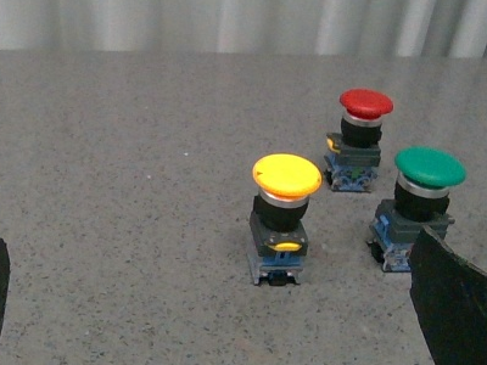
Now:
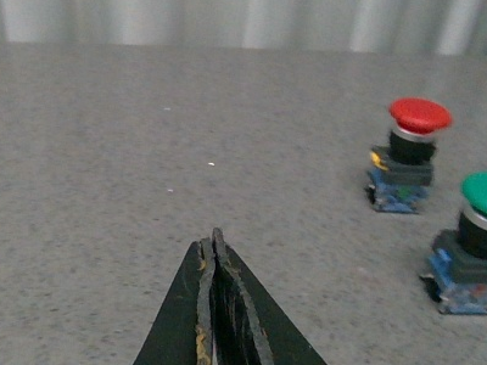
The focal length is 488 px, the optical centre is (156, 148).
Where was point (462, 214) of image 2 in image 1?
[396, 183]
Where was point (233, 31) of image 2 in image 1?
[207, 36]
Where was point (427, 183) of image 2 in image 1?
[376, 164]
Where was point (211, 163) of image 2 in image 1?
[186, 153]
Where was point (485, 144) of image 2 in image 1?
[433, 133]
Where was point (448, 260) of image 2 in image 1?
[387, 224]
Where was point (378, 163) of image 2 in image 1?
[332, 147]
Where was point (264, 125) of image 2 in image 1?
[235, 120]
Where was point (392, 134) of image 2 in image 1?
[343, 120]
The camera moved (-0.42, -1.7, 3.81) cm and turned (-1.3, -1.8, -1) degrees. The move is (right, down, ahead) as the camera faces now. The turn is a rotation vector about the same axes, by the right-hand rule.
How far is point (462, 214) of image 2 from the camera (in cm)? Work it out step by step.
Same point in image 1: (396, 183)
Lens distortion: small
Corrected for the turn = (396, 183) rotated by (1.3, 1.8, 1) degrees = (414, 177)
Shift in x = 414 - 462 = -48 px
Pixels from centre = 414 - 156 = 258 px
Depth = (focal length * move right - pixels from centre * move ahead) / shift = (488 * (-0.42) - 258 * 3.81) / (-48) = (-204.96 - 982.98) / (-48) = -1187.94 / (-48) = 24.7 cm
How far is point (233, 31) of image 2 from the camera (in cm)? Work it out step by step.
Same point in image 1: (207, 36)
Lens distortion: small
Corrected for the turn = (207, 36) rotated by (1.3, 1.8, 1) degrees = (225, 25)
Shift in x = 225 - 233 = -8 px, too small to triangulate
Depth ≈ 63.8 cm
